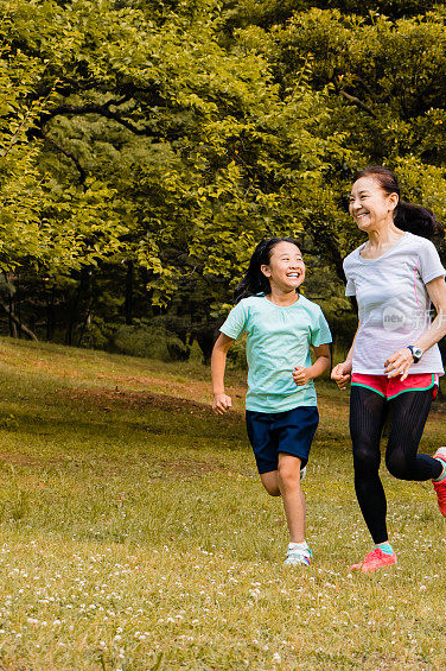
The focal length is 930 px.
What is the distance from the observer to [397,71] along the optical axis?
54.3 ft

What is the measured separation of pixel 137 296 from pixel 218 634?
126 feet

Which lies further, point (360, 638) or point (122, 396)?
point (122, 396)

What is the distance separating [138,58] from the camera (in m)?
13.9

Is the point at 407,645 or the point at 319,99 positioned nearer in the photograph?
the point at 407,645

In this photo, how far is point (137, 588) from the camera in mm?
5060

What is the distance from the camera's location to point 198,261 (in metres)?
16.7

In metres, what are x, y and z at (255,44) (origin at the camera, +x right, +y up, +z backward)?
(0.60, 5.37, -17.08)

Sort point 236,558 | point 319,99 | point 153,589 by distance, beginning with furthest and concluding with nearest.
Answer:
point 319,99, point 236,558, point 153,589

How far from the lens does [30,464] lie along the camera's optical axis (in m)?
12.0

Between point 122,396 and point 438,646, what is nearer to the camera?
point 438,646

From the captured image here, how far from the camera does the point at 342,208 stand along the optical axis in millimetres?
16836

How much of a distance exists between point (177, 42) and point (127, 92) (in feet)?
4.29

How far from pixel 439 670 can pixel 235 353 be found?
30.9 meters

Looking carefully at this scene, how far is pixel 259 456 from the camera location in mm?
6324

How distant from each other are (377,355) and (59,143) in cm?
1922

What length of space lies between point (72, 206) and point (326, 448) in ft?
23.1

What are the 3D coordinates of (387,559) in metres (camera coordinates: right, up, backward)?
(1.11, -1.51, -6.27)

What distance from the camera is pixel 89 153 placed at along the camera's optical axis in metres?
22.0

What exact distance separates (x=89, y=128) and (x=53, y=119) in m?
8.65

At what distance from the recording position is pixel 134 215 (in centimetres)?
1524

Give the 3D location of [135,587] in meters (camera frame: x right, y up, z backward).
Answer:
(-0.47, -1.36, -5.08)

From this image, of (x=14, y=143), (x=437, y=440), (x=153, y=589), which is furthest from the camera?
(x=437, y=440)
